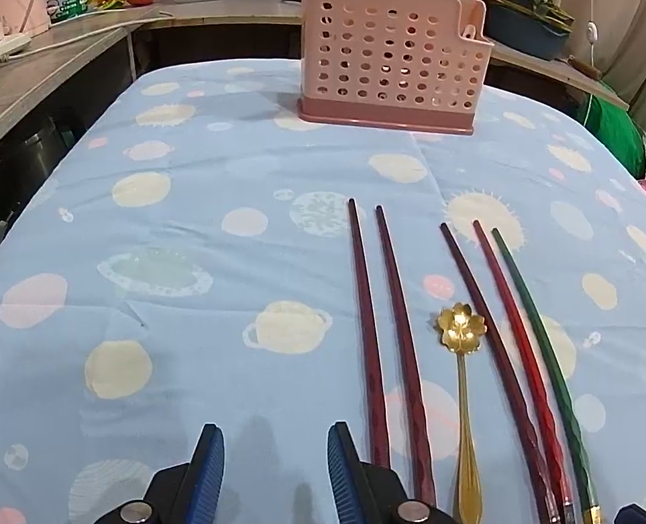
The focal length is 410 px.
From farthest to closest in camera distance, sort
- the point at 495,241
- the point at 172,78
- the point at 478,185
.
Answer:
the point at 172,78 > the point at 478,185 > the point at 495,241

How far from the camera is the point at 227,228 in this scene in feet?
0.84

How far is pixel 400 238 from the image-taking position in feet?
0.88

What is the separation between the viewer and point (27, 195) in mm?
498

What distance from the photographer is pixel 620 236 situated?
317mm

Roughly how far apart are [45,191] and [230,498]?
0.924ft

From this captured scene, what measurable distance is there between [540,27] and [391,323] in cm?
90.8

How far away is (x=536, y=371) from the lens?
19.9 centimetres

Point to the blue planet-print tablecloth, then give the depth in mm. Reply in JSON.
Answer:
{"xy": [173, 213], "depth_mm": 265}

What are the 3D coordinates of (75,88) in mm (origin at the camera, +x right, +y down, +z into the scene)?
(-407, -319, 573)

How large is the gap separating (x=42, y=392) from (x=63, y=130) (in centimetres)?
58.0

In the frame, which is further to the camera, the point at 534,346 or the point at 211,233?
the point at 211,233

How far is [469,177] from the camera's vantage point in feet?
1.11

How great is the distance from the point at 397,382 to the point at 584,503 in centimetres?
11.8

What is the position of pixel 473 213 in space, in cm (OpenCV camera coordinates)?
(11.4, -3.9, 30.0)

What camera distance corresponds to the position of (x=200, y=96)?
16.78 inches

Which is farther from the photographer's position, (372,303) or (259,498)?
(372,303)

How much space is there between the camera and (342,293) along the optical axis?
228 millimetres
